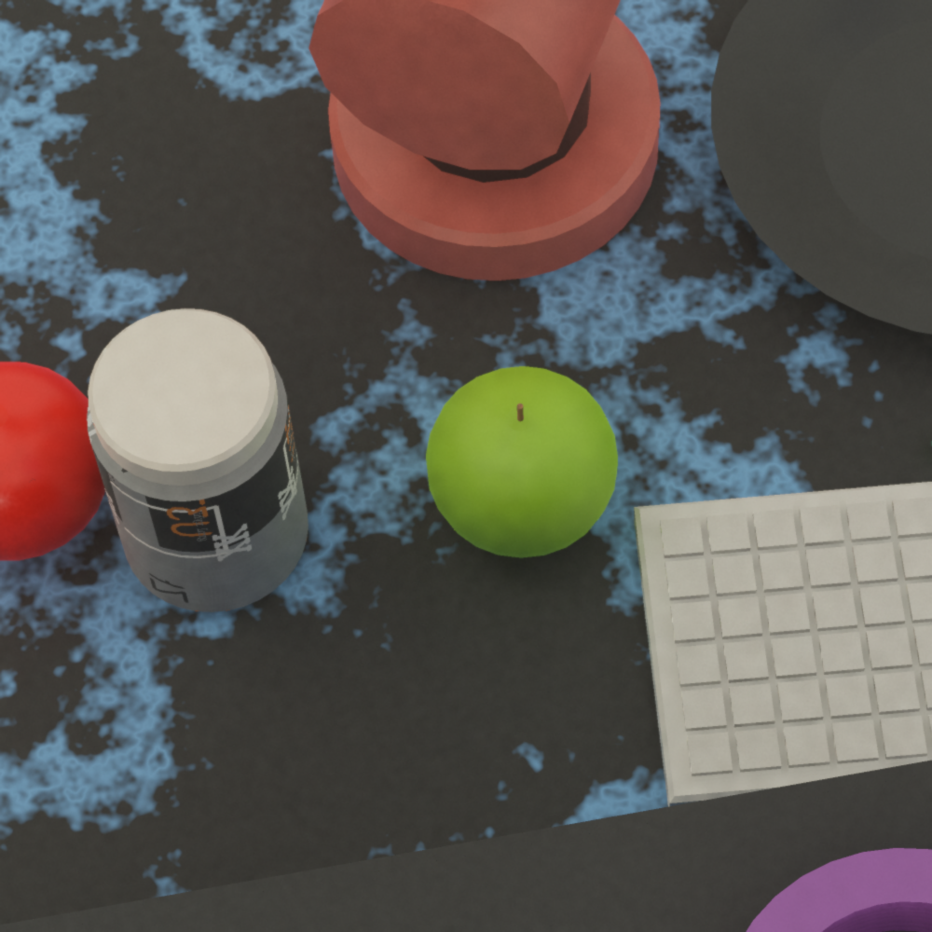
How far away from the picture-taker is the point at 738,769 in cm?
111.7

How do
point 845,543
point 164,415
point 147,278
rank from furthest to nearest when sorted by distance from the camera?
point 147,278
point 845,543
point 164,415

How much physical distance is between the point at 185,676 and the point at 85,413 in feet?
0.372

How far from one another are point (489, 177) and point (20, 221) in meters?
0.212

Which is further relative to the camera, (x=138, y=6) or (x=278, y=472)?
(x=138, y=6)

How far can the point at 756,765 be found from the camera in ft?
3.656

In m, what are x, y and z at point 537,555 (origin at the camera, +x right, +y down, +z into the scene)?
(0.029, 0.036, 1.153)

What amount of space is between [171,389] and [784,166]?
12.63 inches

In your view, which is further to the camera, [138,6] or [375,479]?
[138,6]

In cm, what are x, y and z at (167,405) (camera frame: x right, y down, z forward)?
(-11.2, -2.3, 107.6)

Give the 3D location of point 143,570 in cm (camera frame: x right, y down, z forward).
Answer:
(-13.0, 4.2, 115.5)

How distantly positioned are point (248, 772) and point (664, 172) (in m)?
0.331

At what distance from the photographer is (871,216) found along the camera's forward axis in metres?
1.247

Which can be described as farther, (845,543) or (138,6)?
(138,6)

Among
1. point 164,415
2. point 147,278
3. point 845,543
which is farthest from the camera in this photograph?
point 147,278

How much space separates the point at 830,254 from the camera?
4.022 ft

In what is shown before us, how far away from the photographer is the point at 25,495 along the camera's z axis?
1130 millimetres

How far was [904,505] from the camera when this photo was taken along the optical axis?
116.6cm

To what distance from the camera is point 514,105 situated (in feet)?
3.717

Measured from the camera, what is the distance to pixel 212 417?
107.3 centimetres

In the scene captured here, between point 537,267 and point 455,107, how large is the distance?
4.25 inches

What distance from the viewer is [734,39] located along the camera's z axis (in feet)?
4.169

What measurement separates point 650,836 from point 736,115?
50.7 cm
